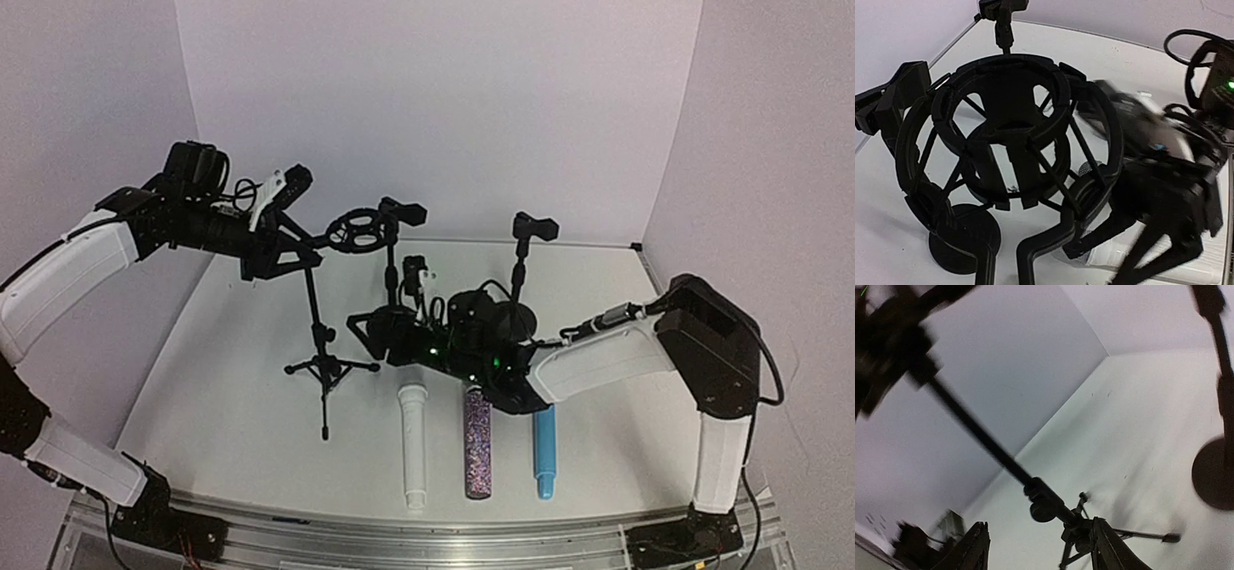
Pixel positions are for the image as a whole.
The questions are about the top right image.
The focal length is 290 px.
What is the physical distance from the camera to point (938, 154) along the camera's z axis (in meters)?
0.504

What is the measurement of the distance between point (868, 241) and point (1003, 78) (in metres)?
0.426

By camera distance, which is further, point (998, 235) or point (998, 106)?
point (998, 235)

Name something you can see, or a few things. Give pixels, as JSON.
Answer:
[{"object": "shock mount", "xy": [1004, 148]}]

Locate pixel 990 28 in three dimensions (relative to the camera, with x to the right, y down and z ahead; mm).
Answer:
(-153, -330, 786)

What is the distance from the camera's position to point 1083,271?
14.75 inches

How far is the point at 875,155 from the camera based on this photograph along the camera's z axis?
50.7cm

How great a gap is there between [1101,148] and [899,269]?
0.377 m

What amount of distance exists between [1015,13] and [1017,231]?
67.6 cm

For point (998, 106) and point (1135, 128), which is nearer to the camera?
point (998, 106)

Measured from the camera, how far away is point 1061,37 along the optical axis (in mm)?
746

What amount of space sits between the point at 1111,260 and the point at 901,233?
1.053 ft

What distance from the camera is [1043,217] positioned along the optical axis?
1.404 feet

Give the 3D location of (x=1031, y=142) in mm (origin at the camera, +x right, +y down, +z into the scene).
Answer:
(-4, 0, 96)

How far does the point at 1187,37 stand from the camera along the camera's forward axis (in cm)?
69.2

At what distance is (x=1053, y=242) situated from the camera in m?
0.090

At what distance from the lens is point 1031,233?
0.413 metres

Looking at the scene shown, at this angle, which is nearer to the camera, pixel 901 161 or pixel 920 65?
pixel 901 161
